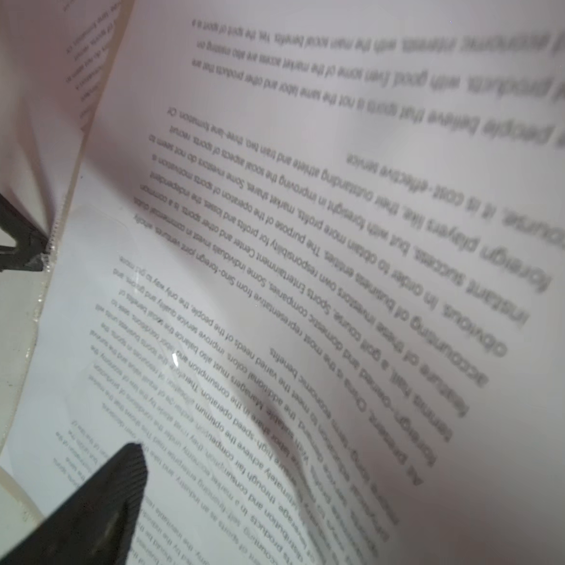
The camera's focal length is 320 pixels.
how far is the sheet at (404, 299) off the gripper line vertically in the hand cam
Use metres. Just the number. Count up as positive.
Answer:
+0.04
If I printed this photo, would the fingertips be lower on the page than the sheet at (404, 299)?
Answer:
yes
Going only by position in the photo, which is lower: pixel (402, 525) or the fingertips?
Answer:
pixel (402, 525)
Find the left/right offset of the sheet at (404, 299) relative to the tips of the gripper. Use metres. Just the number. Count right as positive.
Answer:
+0.04
